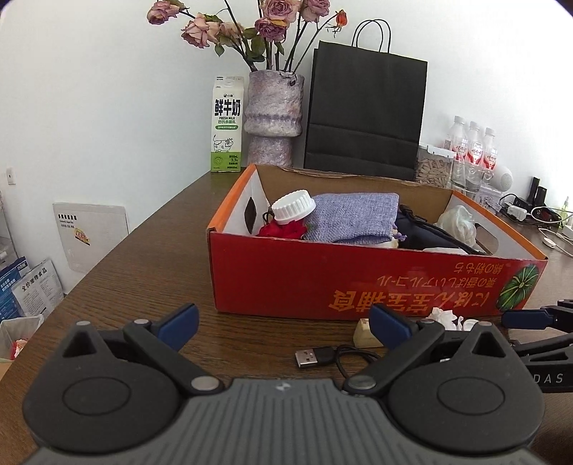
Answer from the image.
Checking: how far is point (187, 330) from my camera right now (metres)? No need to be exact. 0.11 metres
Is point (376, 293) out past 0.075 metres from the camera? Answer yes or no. yes
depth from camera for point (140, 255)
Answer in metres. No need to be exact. 0.27 metres
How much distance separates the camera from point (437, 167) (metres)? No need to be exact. 0.55 metres
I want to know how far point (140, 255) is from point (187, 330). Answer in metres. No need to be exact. 0.19 metres
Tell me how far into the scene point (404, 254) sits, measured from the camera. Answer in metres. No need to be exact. 0.17 metres
